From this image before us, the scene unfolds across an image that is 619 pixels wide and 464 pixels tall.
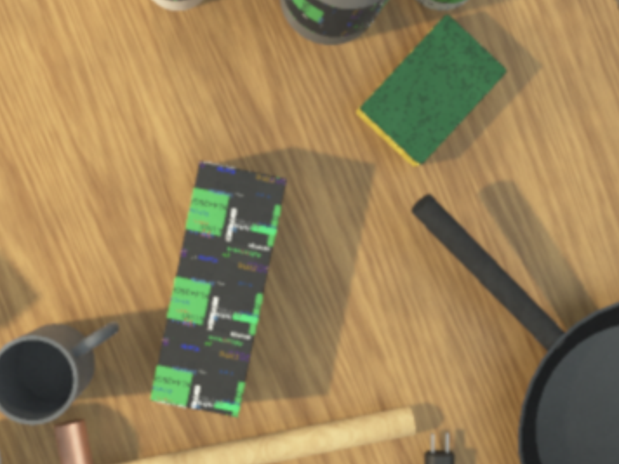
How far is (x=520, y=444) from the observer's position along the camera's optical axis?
0.910 m

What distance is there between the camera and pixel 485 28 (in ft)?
3.125

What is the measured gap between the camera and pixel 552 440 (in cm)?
95.3

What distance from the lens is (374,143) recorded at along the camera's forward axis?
3.103ft

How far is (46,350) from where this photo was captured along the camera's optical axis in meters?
0.922

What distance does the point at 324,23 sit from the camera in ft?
2.798

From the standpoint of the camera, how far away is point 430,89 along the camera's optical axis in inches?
36.05

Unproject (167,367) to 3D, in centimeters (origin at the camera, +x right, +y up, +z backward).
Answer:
(-11.3, -10.8, -86.1)

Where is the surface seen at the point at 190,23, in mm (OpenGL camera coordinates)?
(-102, 179, -934)

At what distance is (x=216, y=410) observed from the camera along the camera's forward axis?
34.00 inches

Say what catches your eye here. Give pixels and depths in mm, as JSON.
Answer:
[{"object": "sponge", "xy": [432, 91], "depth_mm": 916}, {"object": "hammer", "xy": [200, 463], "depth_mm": 910}]
